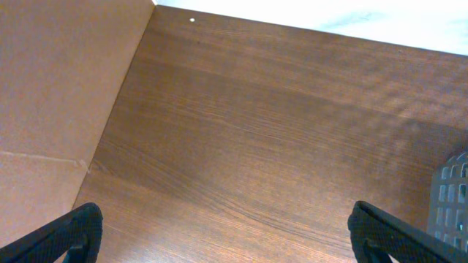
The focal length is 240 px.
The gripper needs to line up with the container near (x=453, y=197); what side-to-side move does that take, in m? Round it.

0.32 metres to the right.

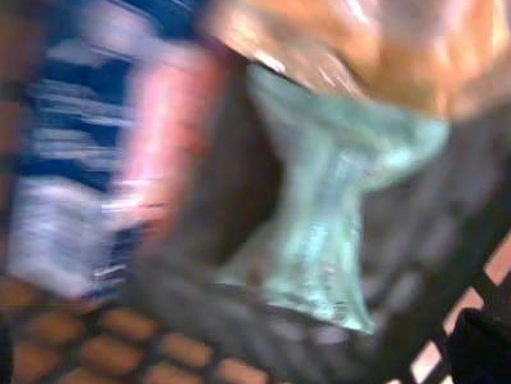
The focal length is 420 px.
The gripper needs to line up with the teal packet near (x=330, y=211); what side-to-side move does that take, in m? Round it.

0.04 metres to the right.

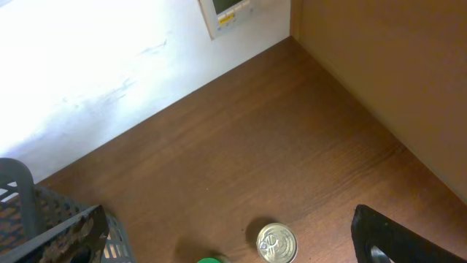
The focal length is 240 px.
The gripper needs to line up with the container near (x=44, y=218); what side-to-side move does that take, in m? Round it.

0.24 metres to the left.

